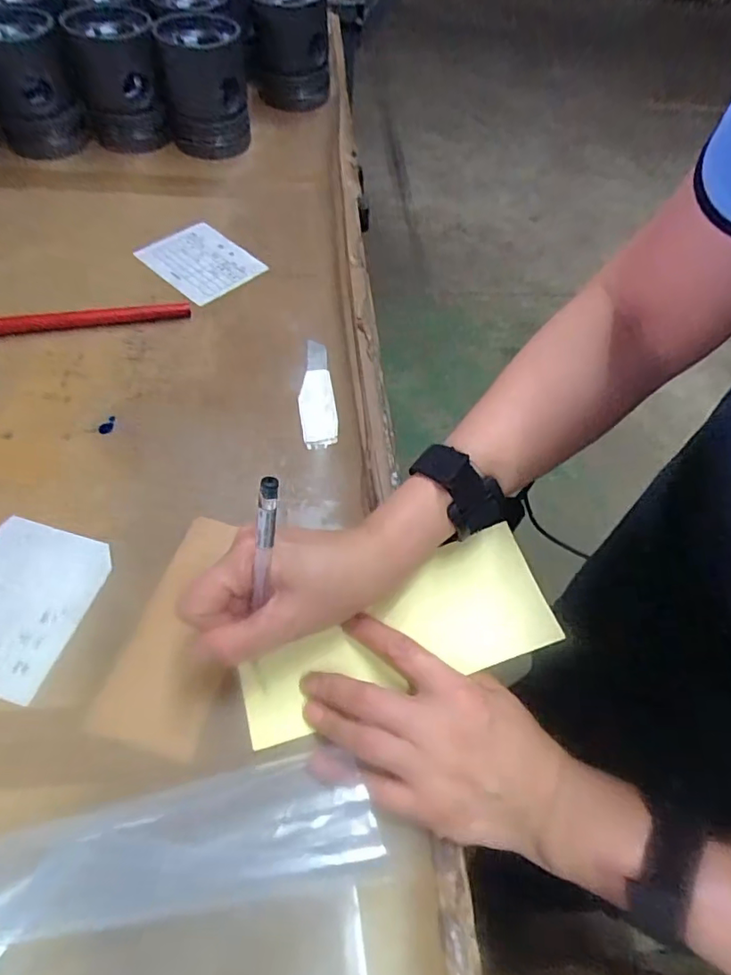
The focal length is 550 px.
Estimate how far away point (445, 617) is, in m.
0.330
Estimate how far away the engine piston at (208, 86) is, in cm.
66.4
